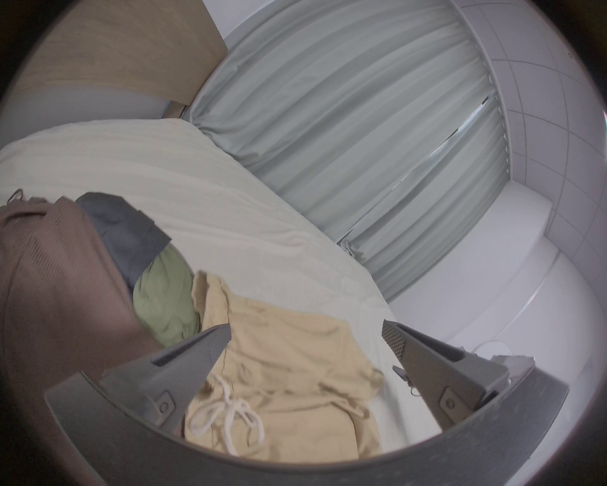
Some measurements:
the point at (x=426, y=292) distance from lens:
174.0 cm
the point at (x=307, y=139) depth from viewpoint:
91.0 cm
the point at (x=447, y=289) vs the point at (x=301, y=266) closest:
The point at (x=301, y=266)
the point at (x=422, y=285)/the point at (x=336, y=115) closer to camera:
The point at (x=336, y=115)
